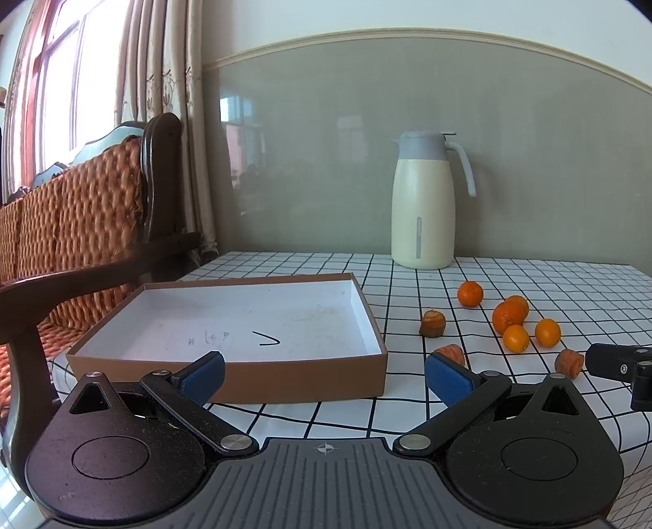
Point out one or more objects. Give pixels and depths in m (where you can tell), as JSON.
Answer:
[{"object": "shallow brown box", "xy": [228, 368]}, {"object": "woven wooden armchair", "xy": [78, 228], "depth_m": 0.677}]

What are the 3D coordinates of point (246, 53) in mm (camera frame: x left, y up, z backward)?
(217, 618, -633)

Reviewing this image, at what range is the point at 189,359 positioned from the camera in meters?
0.313

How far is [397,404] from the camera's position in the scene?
0.245m

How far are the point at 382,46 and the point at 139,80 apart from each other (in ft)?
2.255

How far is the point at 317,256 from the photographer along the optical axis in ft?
2.303

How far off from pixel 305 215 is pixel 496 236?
47.1cm

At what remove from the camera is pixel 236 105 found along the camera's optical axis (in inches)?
27.08

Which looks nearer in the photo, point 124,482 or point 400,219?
point 124,482

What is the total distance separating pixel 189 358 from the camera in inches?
12.40

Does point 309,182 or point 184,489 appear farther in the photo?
point 309,182

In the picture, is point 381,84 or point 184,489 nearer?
point 184,489

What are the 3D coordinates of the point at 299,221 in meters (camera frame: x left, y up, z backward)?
(0.068, 0.151, -0.751)

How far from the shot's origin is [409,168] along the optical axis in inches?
21.10

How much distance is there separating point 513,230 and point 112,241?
99.1 centimetres

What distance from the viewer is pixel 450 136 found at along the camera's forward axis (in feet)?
1.962

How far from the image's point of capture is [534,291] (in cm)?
44.3

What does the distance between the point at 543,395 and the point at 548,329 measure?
0.962 feet
